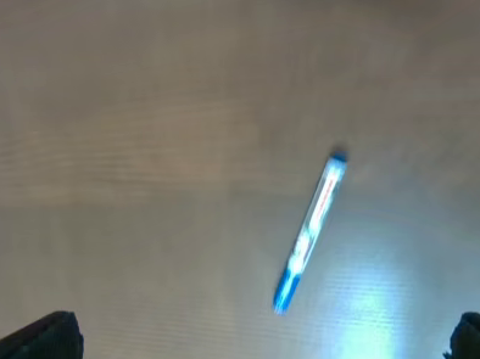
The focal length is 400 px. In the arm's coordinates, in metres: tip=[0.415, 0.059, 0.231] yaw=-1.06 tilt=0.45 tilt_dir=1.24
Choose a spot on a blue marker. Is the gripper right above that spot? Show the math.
Blue marker: at (331, 178)
Spot straight below the gripper: (351, 203)
Error right in the picture: about -0.015 m
Error up in the picture: about 0.020 m
Picture right, in the arm's axes = (cos(yaw), sin(yaw)) = (cos(-1.06), sin(-1.06)) = (0.489, -0.872)
Picture up, in the arm's axes = (-sin(yaw), cos(yaw)) = (0.872, 0.489)
Move = error right * picture right + error up * picture up = -0.015 * (0.489, -0.872) + 0.020 * (0.872, 0.489) = (0.010, 0.023) m
Goal = tip + move = (0.415, 0.059) + (0.010, 0.023) = (0.425, 0.082) m
Length of the move = sqrt(0.010^2 + 0.023^2) = 0.025 m
Lined up (within 0.02 m)? 0.025 >= 0.02, so no
